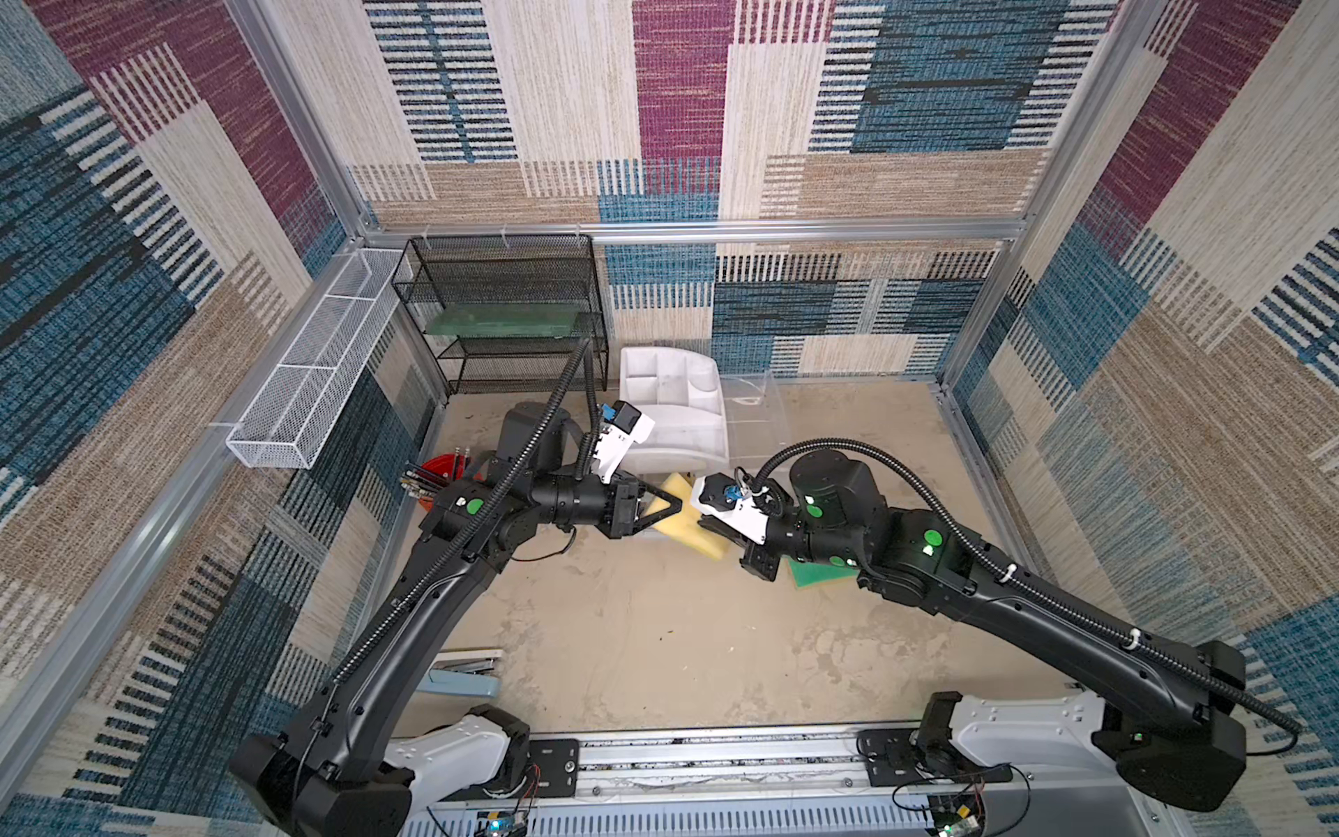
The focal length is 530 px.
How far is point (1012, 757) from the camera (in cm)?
58.4
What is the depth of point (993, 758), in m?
0.609
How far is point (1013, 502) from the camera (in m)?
1.052
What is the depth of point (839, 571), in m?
0.924
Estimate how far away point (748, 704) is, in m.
0.806
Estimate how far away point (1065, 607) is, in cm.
43.6
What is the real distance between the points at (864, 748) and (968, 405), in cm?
78.6
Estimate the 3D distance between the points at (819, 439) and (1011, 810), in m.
0.644
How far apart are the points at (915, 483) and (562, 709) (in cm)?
62.9
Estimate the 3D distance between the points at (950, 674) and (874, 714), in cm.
14.5
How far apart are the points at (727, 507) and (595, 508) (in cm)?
14.8
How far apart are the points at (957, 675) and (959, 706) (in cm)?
20.4
